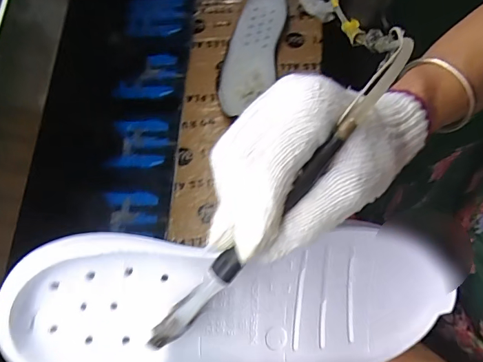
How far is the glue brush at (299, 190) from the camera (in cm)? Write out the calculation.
Edge pixels: (407, 37), (164, 345)
True size across the view ≈ 21.7 cm
Size in the image = √((407 − 164)² + (345 − 37)²) = 392 px
Focal length ≈ 420 px
Distance = focal length × true size ÷ size in the image = 420 × 21.7 ÷ 392 = 23.2 cm
